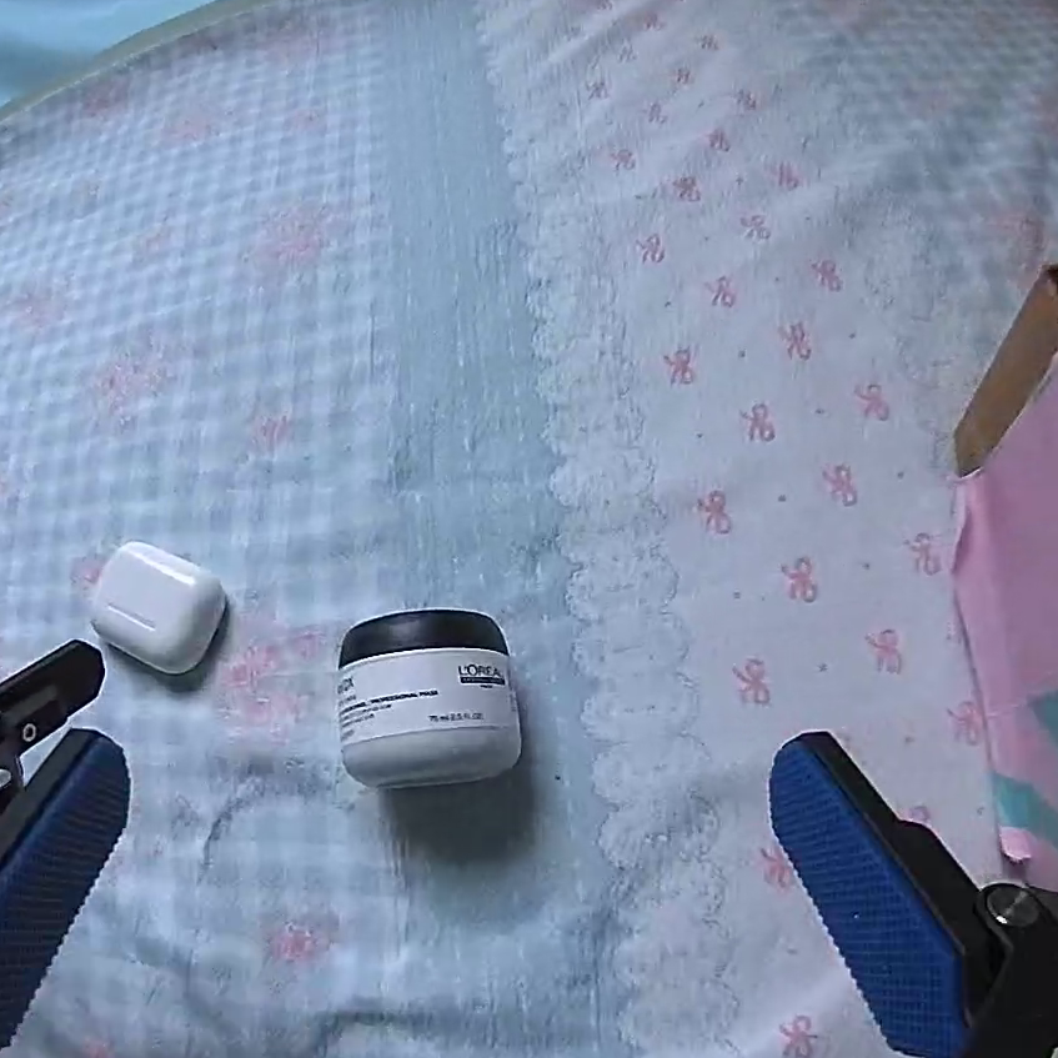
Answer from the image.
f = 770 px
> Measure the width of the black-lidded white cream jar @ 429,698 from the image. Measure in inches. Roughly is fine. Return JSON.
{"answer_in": 2}
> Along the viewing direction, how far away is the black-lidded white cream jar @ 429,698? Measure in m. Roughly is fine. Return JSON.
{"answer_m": 0.21}
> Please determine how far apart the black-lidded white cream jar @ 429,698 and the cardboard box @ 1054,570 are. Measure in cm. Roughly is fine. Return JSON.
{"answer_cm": 18}
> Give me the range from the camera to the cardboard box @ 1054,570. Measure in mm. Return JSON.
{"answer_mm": 161}
